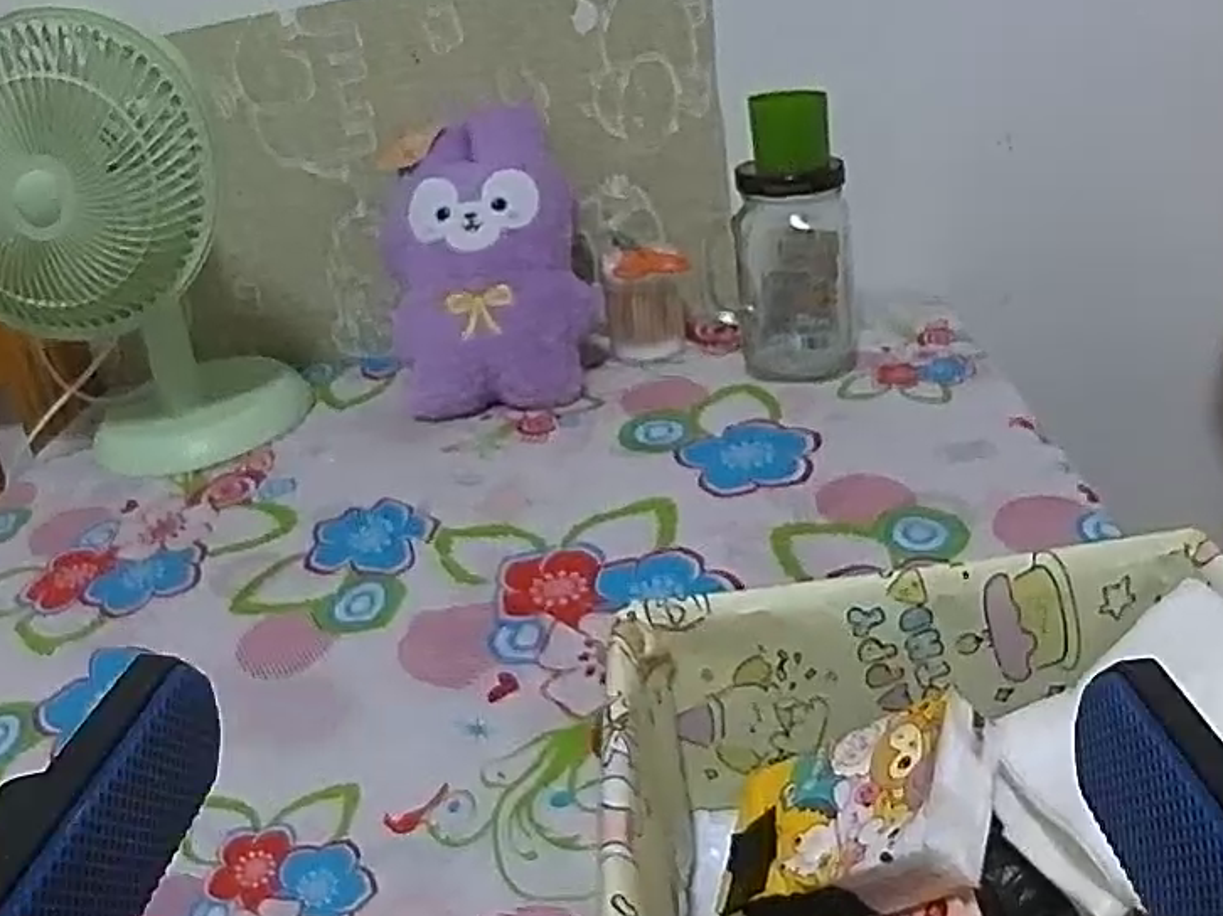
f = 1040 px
Question: After rotating the image 360 degrees, is the purple plush toy on the left or right of the green lid?
Answer: Left.

Question: Moving from the purple plush toy to the green lid, does the horizontal pixel coordinate increase?
Answer: Yes.

